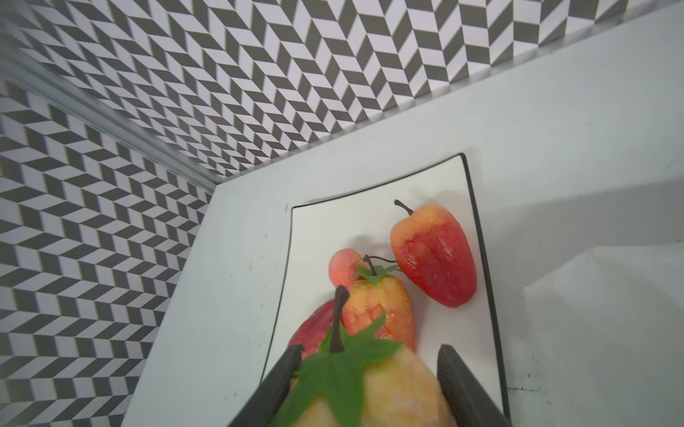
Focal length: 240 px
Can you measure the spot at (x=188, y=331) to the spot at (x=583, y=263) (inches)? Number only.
18.8
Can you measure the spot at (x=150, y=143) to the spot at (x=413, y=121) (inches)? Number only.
18.9
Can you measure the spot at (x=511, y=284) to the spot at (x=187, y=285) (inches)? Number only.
19.0
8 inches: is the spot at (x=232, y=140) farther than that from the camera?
Yes.
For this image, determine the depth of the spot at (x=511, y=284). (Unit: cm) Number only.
17.9
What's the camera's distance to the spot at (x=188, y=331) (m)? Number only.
0.364
